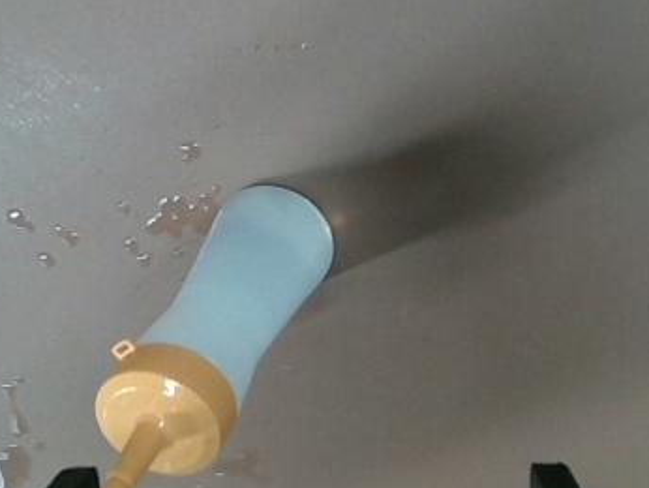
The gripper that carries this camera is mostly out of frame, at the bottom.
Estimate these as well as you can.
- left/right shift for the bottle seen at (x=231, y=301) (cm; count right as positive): -4.8
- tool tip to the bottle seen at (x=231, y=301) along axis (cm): 16.1
